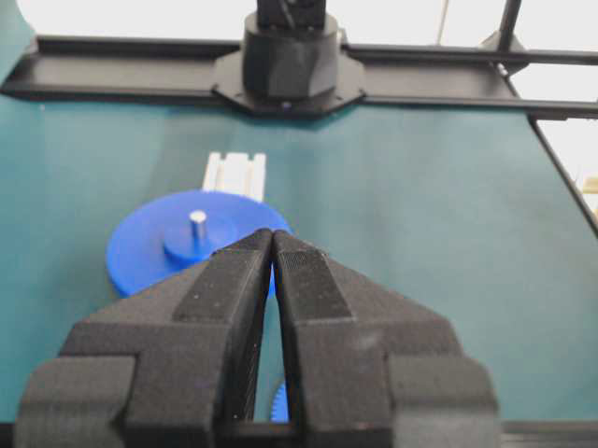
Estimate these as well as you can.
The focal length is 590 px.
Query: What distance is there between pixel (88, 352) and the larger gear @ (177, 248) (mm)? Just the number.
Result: 375
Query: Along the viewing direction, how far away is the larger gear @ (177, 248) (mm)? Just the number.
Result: 454
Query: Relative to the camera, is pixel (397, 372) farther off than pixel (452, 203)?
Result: No.
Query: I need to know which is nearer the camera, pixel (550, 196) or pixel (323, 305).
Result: pixel (323, 305)
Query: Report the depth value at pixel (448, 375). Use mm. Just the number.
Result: 81
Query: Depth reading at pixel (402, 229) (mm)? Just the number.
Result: 579
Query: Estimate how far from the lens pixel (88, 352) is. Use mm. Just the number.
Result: 83
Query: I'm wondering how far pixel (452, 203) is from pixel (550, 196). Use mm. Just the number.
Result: 107
